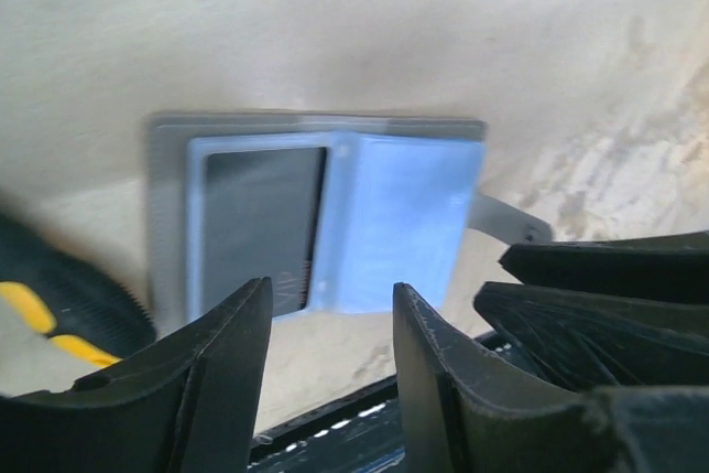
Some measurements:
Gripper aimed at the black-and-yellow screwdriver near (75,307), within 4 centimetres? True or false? false
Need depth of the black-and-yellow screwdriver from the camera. around 16.2 centimetres
